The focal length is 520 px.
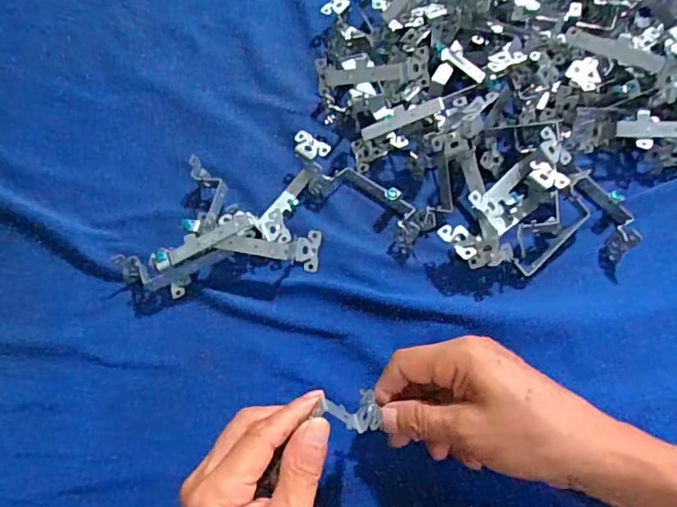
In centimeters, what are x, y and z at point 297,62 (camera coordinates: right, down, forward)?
(-3.9, -18.6, 51.2)

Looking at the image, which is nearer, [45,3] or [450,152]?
[450,152]

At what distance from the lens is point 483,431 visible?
0.288 meters

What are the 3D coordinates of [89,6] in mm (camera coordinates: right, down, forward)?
(-273, -273, 587)

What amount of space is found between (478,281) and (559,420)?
0.142m

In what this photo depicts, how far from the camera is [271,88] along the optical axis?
1.640 ft

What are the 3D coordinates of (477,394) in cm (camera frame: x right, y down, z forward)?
(7.8, 7.9, 29.2)

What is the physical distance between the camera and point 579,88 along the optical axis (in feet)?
1.406

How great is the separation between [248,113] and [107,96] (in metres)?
0.150

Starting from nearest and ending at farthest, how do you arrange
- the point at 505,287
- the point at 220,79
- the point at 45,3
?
the point at 505,287, the point at 220,79, the point at 45,3

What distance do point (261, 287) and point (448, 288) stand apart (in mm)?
147

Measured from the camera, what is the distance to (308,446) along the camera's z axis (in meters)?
0.296

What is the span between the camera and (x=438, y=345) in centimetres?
31.5

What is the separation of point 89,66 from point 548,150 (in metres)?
0.457

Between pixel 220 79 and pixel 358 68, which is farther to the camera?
pixel 220 79

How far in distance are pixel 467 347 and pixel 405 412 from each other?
5.7cm

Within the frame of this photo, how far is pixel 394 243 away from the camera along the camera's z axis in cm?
42.2

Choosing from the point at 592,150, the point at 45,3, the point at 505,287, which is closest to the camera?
the point at 505,287

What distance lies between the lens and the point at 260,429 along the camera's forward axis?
0.297 metres

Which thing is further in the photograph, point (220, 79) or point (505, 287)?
point (220, 79)

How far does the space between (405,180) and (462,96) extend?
8.3 centimetres

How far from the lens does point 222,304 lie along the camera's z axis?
1.380 feet

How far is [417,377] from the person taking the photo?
32.0 centimetres
